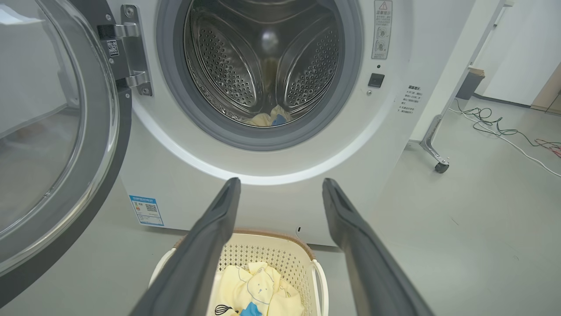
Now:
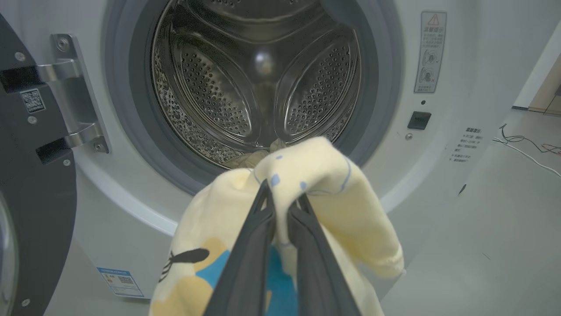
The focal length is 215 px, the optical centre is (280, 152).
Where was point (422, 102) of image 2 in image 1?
[378, 66]
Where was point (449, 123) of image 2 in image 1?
[398, 82]
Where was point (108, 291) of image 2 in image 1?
[133, 223]
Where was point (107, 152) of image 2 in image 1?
[151, 95]
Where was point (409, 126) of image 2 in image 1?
[369, 84]
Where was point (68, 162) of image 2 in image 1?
[128, 95]
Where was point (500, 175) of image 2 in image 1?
[485, 161]
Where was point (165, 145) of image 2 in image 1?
[191, 94]
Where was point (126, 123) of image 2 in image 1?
[167, 73]
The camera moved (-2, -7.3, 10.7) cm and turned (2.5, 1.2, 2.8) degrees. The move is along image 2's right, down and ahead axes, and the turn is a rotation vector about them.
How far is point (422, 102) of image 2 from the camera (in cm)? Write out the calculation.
In image 1: (378, 66)
Lens distortion: small
With the camera's turn undone = (378, 66) rotated by (-2.5, -1.2, -2.8) degrees = (367, 73)
Disparity in x = 367 - 422 = -55 px
Pixels from centre = 367 - 280 = 87 px
Depth = (focal length * move right - pixels from centre * move ahead) / disparity = (215 * (-2) - 87 * 10.7) / (-55) = (-430 - 930.9) / (-55) = -1360.9 / (-55) = 24.7 cm
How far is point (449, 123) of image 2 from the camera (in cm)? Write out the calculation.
In image 1: (398, 82)
Lens distortion: small
With the camera's turn undone = (398, 82) rotated by (-2.5, -1.2, -2.8) degrees = (387, 88)
Disparity in x = 387 - 449 = -62 px
Pixels from centre = 387 - 280 = 107 px
Depth = (focal length * move right - pixels from centre * move ahead) / disparity = (215 * (-2) - 107 * 10.7) / (-62) = (-430 - 1144.9) / (-62) = -1574.9 / (-62) = 25.4 cm
